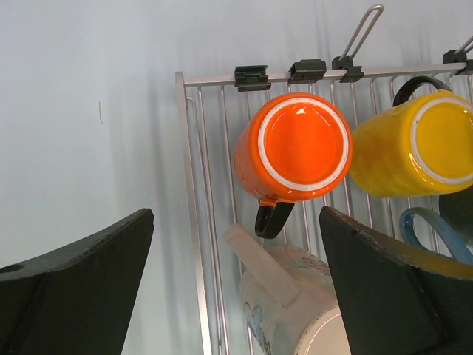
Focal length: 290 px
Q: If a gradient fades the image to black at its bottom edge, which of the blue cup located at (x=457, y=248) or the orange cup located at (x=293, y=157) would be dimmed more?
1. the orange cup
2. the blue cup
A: 2. the blue cup
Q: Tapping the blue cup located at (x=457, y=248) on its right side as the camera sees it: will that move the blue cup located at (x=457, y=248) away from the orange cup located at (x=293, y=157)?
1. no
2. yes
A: 1. no
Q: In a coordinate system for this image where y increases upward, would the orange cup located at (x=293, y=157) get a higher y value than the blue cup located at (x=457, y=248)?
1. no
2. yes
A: 2. yes
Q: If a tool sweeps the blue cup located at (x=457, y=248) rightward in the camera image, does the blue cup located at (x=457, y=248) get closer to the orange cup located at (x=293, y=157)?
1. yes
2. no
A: 2. no
